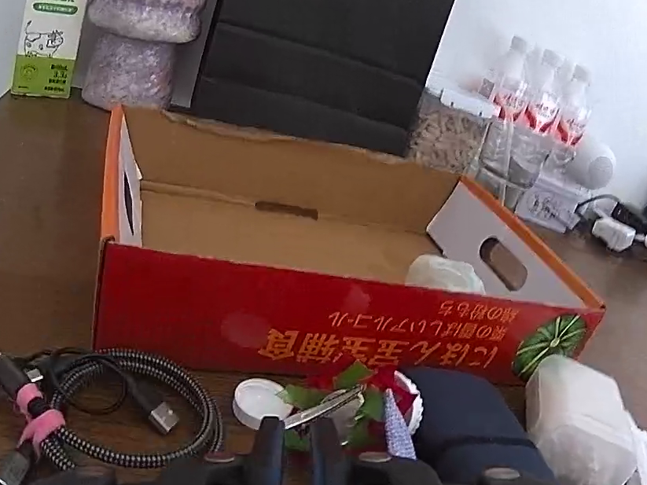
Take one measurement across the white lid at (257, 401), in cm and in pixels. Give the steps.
Real size ≈ 2.5 cm
Edges: (233, 410), (279, 394)
Size in pixels = √((279 - 233)² + (410 - 394)²) = 49 px
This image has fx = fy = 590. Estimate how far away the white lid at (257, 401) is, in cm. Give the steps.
Distance = focal length · real size / size in pixels = 590 · 2.5 / 49 = 30.1 cm
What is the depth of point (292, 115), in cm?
66.5
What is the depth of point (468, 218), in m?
0.53
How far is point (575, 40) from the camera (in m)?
0.77
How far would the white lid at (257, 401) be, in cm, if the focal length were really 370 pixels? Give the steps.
Distance = focal length · real size / size in pixels = 370 · 2.5 / 49 = 18.9 cm
